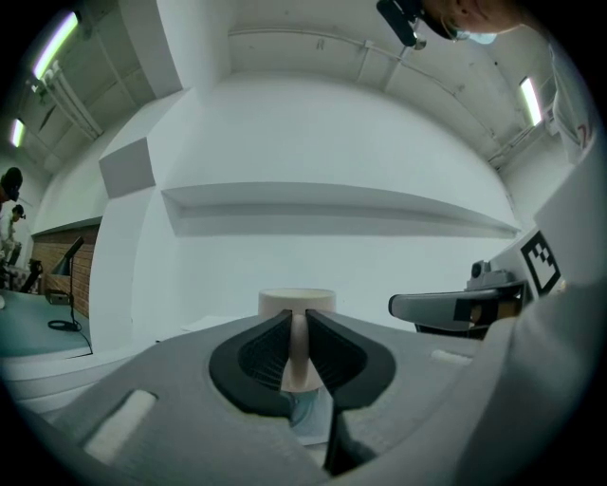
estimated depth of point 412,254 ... 66.7 cm
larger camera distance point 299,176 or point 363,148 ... Point 363,148
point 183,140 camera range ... 51.3 cm
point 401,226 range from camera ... 70.8 cm
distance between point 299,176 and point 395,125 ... 98.2 cm
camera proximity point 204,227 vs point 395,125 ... Point 204,227
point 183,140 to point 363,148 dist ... 92.6 cm
